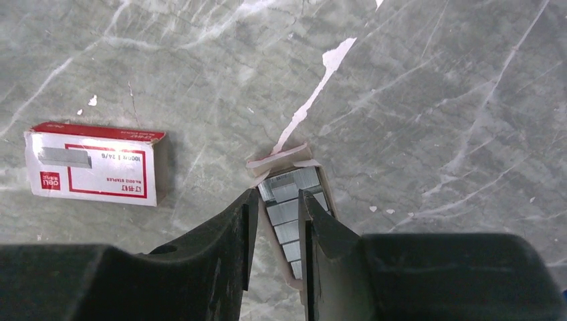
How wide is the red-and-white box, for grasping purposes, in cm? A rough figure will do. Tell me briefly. Maybe 4 cm.
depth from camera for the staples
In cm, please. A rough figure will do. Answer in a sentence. The depth is 17 cm.
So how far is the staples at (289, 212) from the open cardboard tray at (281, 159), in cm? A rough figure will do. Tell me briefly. About 3 cm.
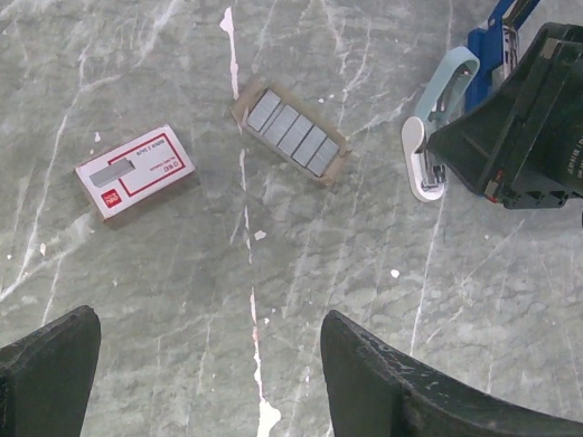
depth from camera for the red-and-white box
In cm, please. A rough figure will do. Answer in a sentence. The depth is 31 cm.
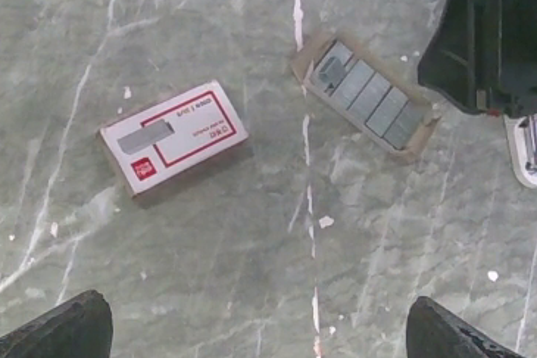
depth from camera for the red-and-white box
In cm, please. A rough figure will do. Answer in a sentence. The depth is 33 cm.
